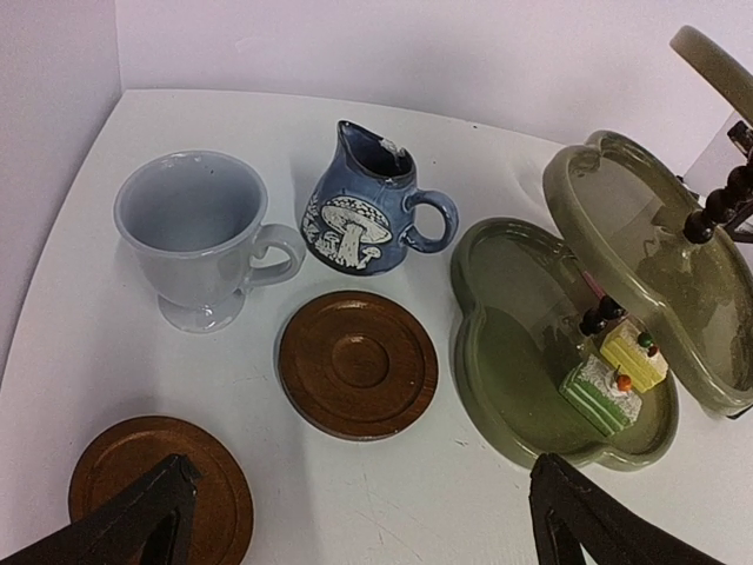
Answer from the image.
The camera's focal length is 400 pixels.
Prompt: Tell me how much farther the gripper must advance to line up with the yellow cake near <624, 352>.
Response: 7.5 inches

Prompt: Test item: indicate whether the mug near <190, 211> is located left or right of the gripper.
Response: left

Prompt: The yellow cake near <624, 352> is on the left or the right of the end effector?
Response: right

Prompt: What distance is the green-striped cake near <590, 389> from the robot's fingertips?
Response: 9.8 inches

Prompt: you need to point at the mug near <190, 211> - up or down in your camera picture?
Response: up

Prompt: Depth reading at the mug near <190, 211>?
Response: 9.7 inches

